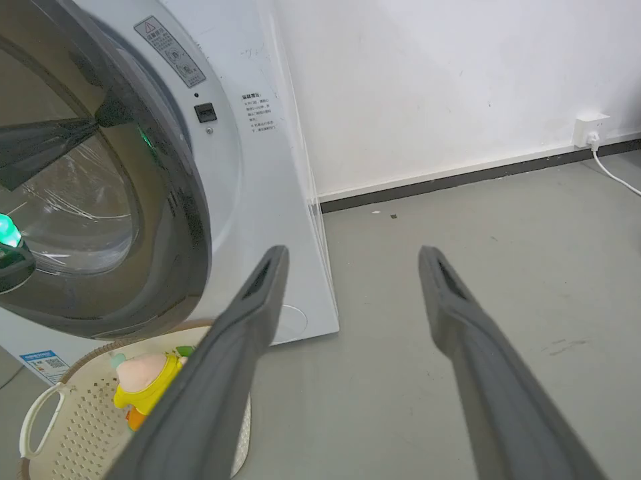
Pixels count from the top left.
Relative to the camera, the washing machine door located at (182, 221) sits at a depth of 32.3 centimetres.
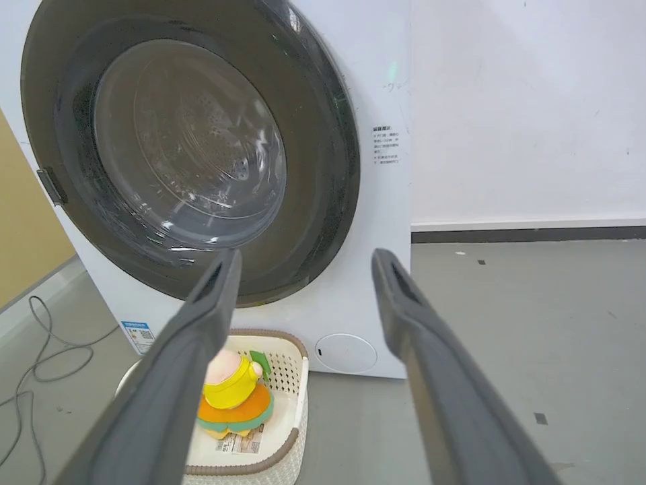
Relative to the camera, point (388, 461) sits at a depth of 53.5 centimetres.
